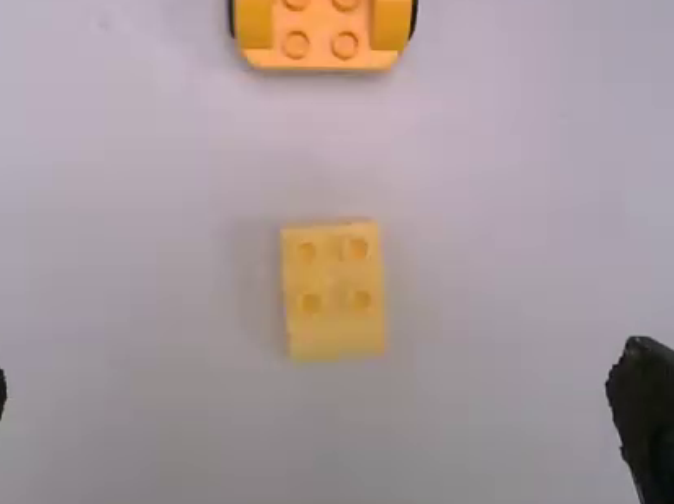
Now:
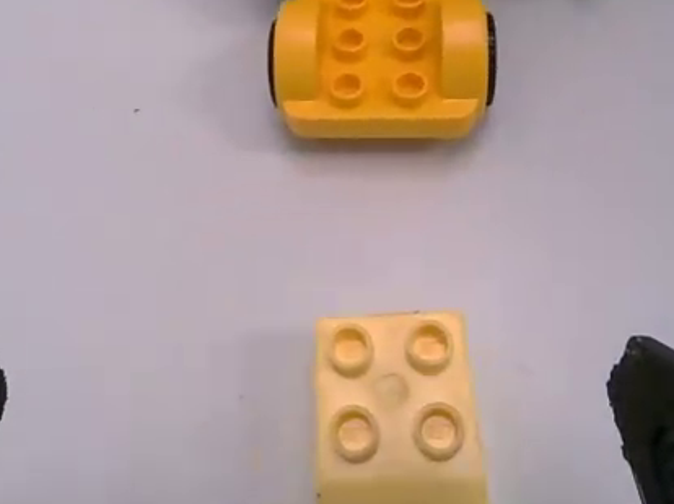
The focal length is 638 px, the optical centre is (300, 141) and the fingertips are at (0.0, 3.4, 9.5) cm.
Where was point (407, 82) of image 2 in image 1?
[345, 39]
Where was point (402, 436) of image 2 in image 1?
[339, 310]
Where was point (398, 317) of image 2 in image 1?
[336, 234]
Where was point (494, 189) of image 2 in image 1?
[405, 105]
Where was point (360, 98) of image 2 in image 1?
[306, 53]
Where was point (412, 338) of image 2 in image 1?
[345, 251]
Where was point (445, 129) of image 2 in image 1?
[374, 69]
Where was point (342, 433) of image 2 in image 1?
[302, 309]
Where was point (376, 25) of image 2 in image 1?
out of view
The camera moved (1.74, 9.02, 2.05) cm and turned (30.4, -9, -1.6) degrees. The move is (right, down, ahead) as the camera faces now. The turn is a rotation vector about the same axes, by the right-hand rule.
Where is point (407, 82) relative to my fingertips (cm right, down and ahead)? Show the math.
In image 1: (345, 39)
Lens distortion: small
Corrected for the turn = (345, 39) rotated by (-30.4, 9, 1.6) degrees = (454, 396)
Parallax in y = 396 - 82 = 314 px
Pixels from centre = 396 - 141 = 255 px
Depth = (focal length * move down - pixels from centre * move ahead) / parallax = (638 * 9.02 - 255 * 2.05) / 314 = (5754.76 - 522.75) / 314 = 5232.01 / 314 = 16.7 cm
Right of the camera = (x - centre x) * depth / focal length = (407 - 300) * 16.7 / 638 = 2.8 cm
Down from the camera = (y - centre y) * depth / focal length = (82 - 141) * 16.7 / 638 = -1.5 cm
Offset = (right, down, depth) - fingertips = (2.8, -1.5, 16.7) - (0.0, 3.4, 9.5) = (2.8, -4.9, 7.2) cm
Between the fingers? no
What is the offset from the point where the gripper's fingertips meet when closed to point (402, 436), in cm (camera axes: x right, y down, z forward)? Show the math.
In image 1: (339, 310)
Lens distortion: small
Corrected for the turn = (339, 310) rotated by (-30.4, 9, 1.6) degrees = (466, 802)
Parallax in y = 802 - 436 = 366 px
Pixels from centre = 802 - 141 = 661 px
Depth = (focal length * move down - pixels from centre * move ahead) / parallax = (638 * 9.02 - 661 * 2.05) / 366 = (5754.76 - 1355.05) / 366 = 4399.71 / 366 = 12.0 cm
Right of the camera = (x - centre x) * depth / focal length = (402 - 300) * 12.0 / 638 = 1.9 cm
Down from the camera = (y - centre y) * depth / focal length = (436 - 141) * 12.0 / 638 = 5.5 cm
Offset = (right, down, depth) - fingertips = (1.9, 5.5, 12.0) - (0.0, 3.4, 9.5) = (1.9, 2.1, 2.5) cm
Between the fingers? no
